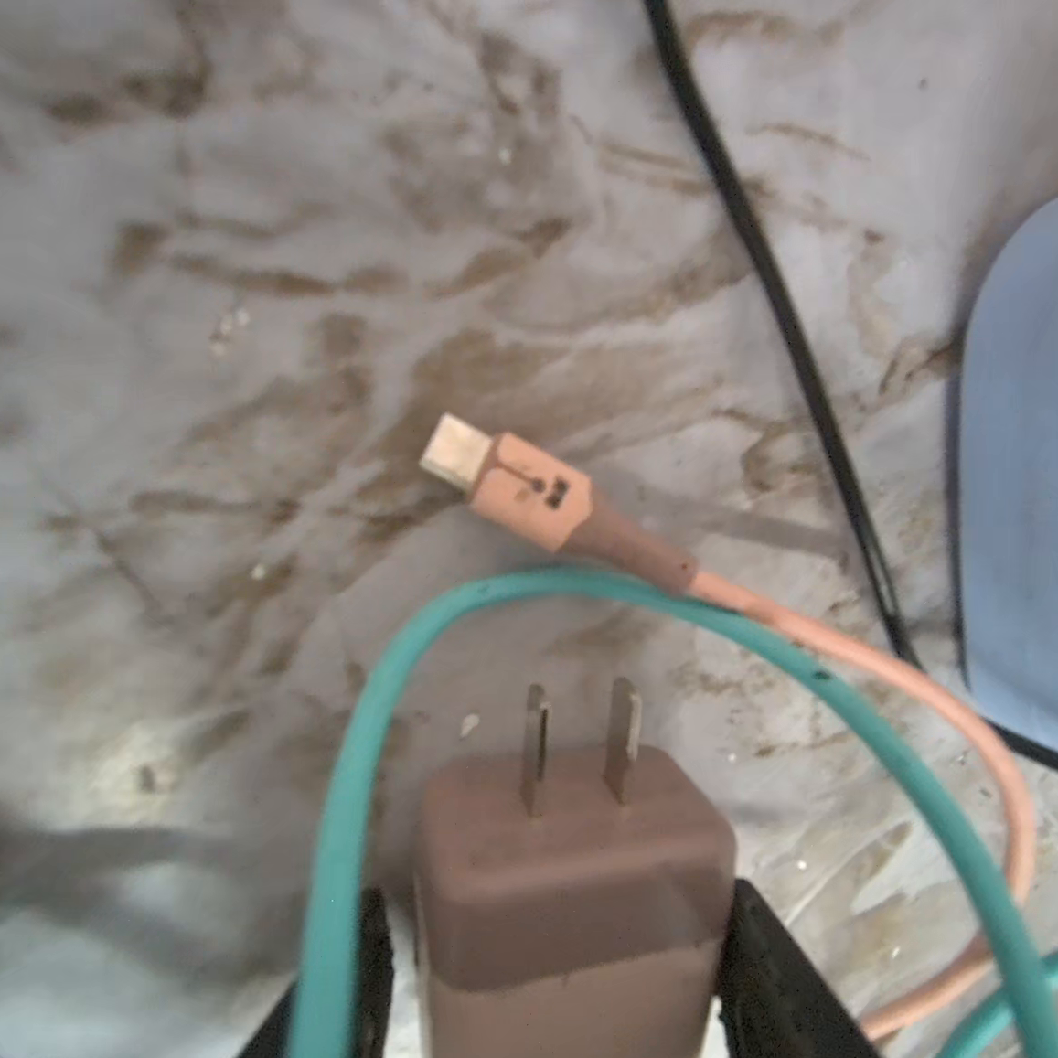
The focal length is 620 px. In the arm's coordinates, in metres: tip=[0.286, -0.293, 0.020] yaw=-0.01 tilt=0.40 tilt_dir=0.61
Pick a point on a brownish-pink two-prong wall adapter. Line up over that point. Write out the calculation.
Brownish-pink two-prong wall adapter: at (573, 883)
Going straight down, the gripper lands at: (544, 919)
Offset right in the picture ≈ -0.001 m
Offset up in the picture ≈ 0.018 m
Picture right, in the arm's axes = (cos(yaw), sin(yaw)) = (cos(-0.01), sin(-0.01)) = (1.000, -0.010)
Picture up, in the arm's axes = (-sin(yaw), cos(yaw)) = (0.010, 1.000)
Move = offset right * picture right + offset up * picture up = -0.001 * (1.000, -0.010) + 0.018 * (0.010, 1.000) = (-0.001, 0.018) m
Goal = tip + move = (0.286, -0.293) + (-0.001, 0.018) = (0.285, -0.275) m
Length of the move = sqrt((-0.001)^2 + 0.018^2) = 0.018 m
Lined up already (within 0.02 m)? 0.018 < 0.02, so yes
